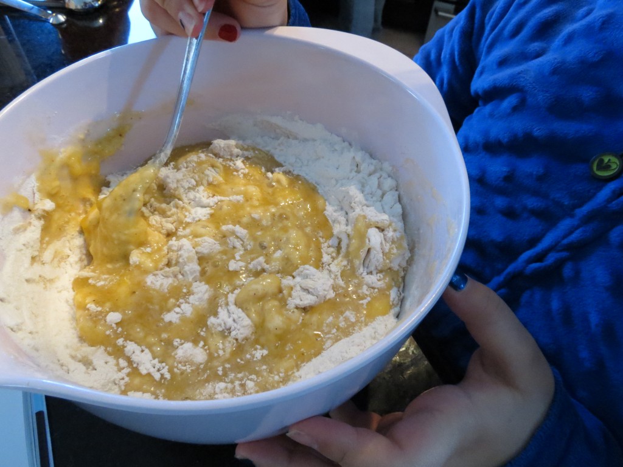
From the lens, the metal spoon seen at (181, 95) is about 33.5cm away.
